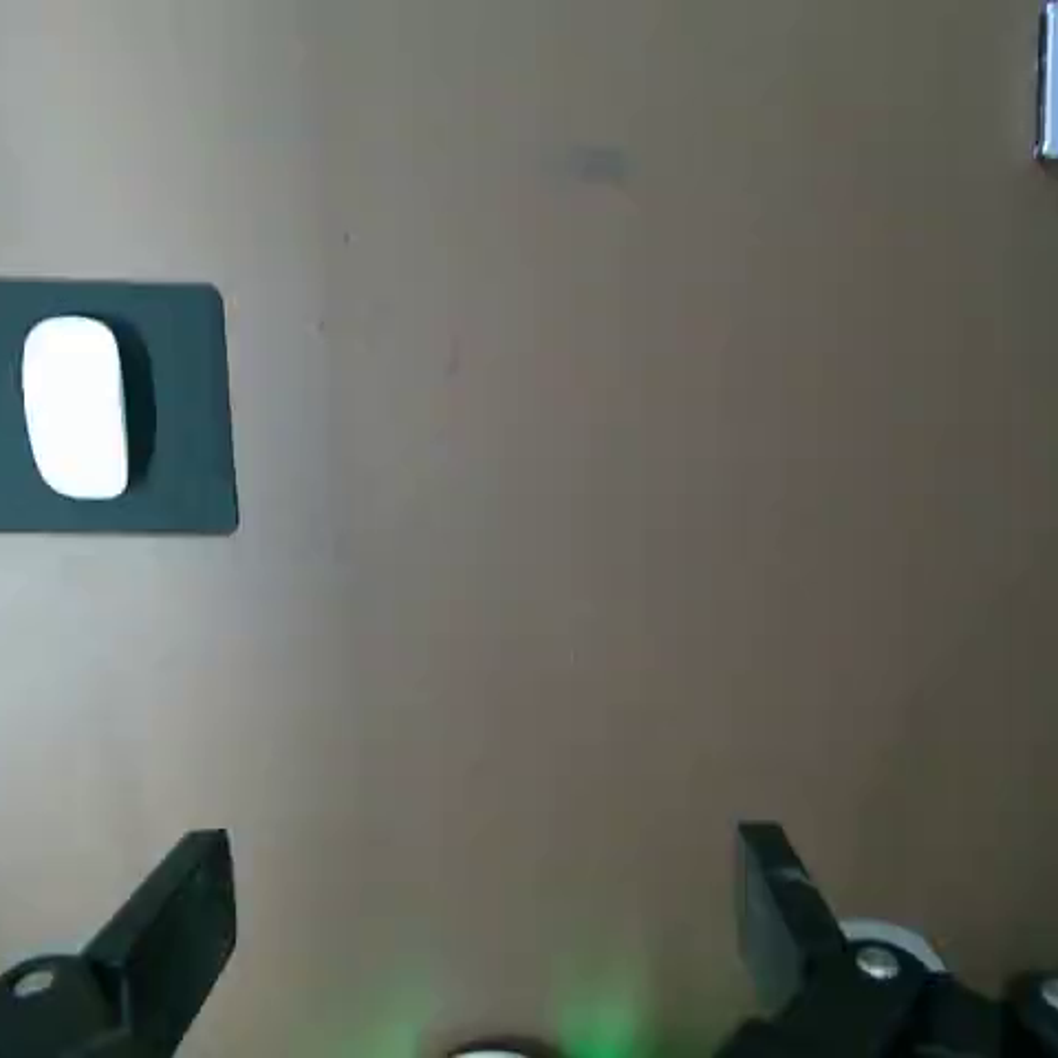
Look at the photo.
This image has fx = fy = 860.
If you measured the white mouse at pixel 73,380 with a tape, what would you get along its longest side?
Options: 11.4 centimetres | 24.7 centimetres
11.4 centimetres
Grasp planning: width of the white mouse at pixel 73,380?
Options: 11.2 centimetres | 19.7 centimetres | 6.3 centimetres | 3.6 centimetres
6.3 centimetres
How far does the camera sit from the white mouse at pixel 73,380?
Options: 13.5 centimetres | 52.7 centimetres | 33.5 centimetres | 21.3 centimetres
52.7 centimetres
